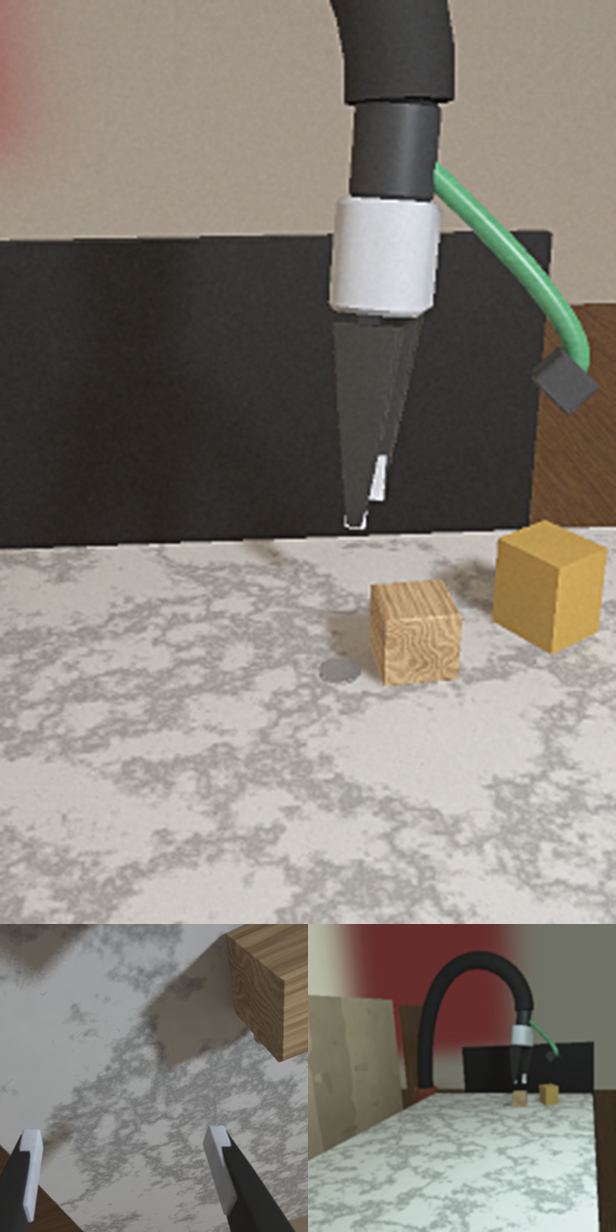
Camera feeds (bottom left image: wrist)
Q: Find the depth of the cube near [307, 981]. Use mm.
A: 115mm or so.
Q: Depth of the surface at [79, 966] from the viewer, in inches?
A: 5.1in or so.
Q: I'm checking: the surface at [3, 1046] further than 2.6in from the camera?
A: Yes.
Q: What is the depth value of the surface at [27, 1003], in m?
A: I'd say 0.132m.
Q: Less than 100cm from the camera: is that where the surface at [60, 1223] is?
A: No.
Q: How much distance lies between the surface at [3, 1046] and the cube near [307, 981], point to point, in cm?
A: Roughly 11.9cm in a straight line.
